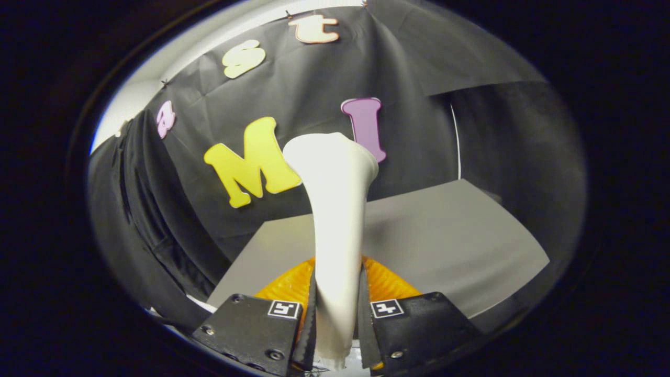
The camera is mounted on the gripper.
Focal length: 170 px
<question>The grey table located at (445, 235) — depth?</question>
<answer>Seen from the camera, the grey table located at (445, 235) lies at a depth of 0.196 m.</answer>
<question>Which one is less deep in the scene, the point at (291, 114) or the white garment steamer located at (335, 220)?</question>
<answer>Between the white garment steamer located at (335, 220) and the point at (291, 114), the nearer to the camera turns out to be the white garment steamer located at (335, 220).</answer>
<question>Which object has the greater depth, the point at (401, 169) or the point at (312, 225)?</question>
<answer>Of the point at (401, 169) and the point at (312, 225), the more distant from the viewpoint is the point at (401, 169).</answer>
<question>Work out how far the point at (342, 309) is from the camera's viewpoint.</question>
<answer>The camera's distance to the point at (342, 309) comes out to 0.092 m.</answer>
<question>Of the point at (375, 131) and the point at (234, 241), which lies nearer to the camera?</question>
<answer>In this photo, of the point at (375, 131) and the point at (234, 241), the one closer to the camera is the point at (375, 131).</answer>
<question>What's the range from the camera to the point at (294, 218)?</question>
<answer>In camera coordinates, the point at (294, 218) has a depth of 0.388 m.</answer>
